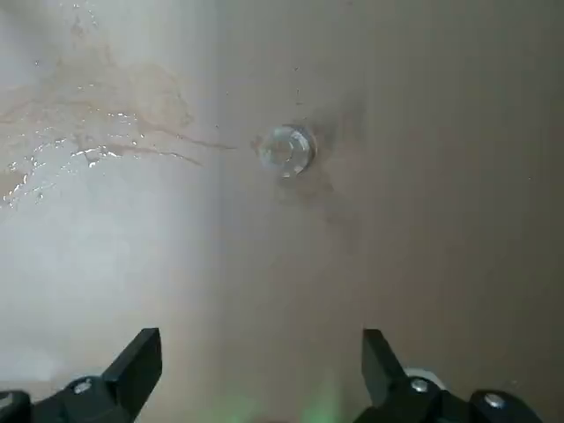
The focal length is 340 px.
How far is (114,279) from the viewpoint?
0.638 meters

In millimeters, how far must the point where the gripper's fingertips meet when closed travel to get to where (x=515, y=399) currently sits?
96

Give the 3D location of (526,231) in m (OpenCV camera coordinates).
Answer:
(0.420, 0.032, 0.584)

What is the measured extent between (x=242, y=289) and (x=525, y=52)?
61.4 cm

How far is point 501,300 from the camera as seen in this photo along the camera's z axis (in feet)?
1.988

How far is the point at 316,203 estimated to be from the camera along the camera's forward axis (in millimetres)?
595

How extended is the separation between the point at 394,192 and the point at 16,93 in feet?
2.228

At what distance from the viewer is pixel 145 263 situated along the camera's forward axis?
0.630m

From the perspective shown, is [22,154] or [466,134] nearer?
[466,134]

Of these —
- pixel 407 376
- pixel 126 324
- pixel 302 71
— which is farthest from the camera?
pixel 126 324

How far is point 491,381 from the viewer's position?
63.1cm

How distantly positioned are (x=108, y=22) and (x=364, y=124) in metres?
0.460

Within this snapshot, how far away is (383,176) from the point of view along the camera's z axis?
58.2cm

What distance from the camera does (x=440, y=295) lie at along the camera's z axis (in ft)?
2.002

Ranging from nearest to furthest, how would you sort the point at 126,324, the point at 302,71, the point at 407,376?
the point at 407,376, the point at 302,71, the point at 126,324

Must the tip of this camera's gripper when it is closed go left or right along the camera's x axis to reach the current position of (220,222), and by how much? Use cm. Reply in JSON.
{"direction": "left", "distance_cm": 10.3}

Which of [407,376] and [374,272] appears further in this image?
[374,272]

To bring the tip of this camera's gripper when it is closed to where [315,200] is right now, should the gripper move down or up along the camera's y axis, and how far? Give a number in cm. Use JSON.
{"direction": "up", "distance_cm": 7.6}

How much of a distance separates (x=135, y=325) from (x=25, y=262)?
0.240 meters

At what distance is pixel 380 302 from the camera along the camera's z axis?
0.618 m

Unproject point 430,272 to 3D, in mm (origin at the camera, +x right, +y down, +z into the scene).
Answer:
(262, 107, 605)

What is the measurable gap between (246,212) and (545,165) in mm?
510

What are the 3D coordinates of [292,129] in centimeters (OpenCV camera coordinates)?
(1.5, -14.1, 57.4)

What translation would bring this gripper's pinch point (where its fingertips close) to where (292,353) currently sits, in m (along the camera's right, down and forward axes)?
(0.025, 0.212, 0.488)

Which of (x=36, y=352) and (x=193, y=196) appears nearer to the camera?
(x=193, y=196)

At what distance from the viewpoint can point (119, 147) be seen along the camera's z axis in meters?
0.597

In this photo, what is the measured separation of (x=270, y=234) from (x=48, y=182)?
414mm
